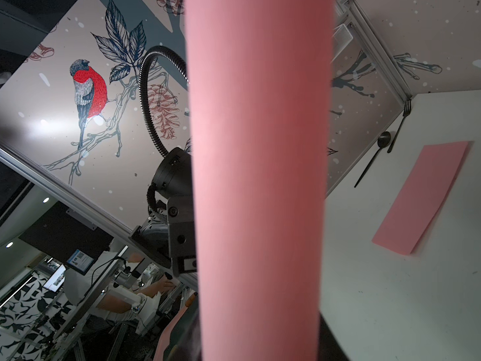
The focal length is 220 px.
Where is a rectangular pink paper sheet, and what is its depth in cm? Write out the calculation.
Location: (418, 202)
Opposite edges: (391, 250), (450, 143)
Apparent size = sqrt((450 - 391)^2 + (250 - 143)^2) = 122 px
True size ≈ 30.1 cm
Depth = focal length * true size / apparent size = 220 * 30.1 / 122 = 54.3 cm
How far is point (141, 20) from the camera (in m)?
0.649
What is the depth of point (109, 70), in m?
0.657
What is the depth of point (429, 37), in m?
0.642
